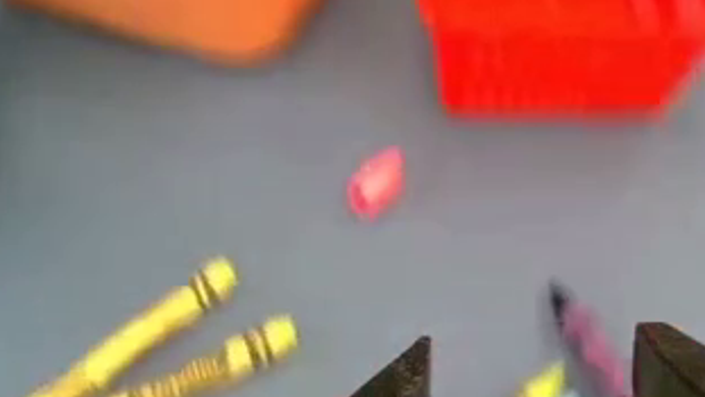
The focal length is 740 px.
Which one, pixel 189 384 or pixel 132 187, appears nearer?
pixel 189 384

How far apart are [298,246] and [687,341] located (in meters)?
0.17

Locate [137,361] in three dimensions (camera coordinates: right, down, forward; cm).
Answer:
(-6.4, 4.9, 22.8)

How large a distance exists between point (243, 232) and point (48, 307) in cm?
6.4

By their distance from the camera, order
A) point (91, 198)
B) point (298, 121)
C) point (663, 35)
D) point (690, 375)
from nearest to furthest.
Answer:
point (690, 375) → point (663, 35) → point (91, 198) → point (298, 121)

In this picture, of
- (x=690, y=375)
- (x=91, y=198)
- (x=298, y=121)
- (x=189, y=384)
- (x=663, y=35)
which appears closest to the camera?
(x=690, y=375)

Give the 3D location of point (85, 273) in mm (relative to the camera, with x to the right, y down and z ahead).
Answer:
(-85, 25, 250)

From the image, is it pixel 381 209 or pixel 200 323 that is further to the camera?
pixel 381 209

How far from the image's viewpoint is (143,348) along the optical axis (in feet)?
0.74

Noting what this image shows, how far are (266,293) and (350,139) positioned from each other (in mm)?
74

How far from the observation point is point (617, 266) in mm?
244

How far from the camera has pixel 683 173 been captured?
27.0 centimetres

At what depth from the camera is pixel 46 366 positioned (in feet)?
0.75

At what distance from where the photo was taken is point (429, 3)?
0.831 ft

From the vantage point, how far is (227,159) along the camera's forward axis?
0.919 ft

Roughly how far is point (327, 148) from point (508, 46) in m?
0.08

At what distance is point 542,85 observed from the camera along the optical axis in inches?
10.77

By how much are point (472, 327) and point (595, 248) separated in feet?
0.18

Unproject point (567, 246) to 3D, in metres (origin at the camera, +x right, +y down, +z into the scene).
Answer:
(0.075, 0.017, 0.250)

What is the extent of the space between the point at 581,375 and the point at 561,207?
67 mm

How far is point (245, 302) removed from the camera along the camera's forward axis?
24.0cm

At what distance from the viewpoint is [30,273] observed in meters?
0.25

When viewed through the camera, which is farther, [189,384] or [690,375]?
[189,384]
